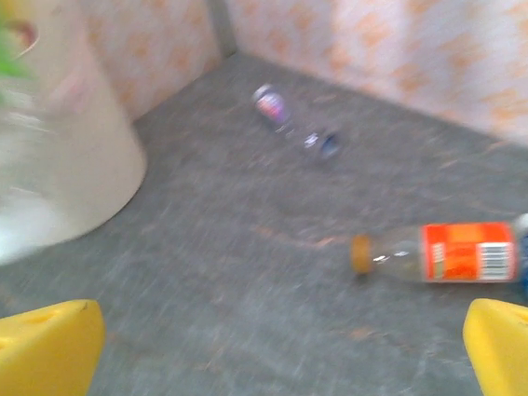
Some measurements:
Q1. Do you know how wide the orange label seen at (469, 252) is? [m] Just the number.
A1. 0.053

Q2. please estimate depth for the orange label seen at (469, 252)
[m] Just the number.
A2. 0.337

